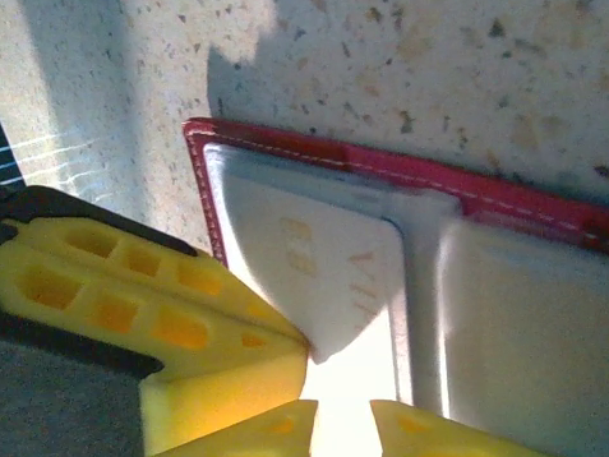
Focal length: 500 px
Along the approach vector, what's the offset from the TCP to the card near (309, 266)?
0.7in
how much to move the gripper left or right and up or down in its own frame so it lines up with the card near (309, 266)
left by 0.3in; up by 0.9in
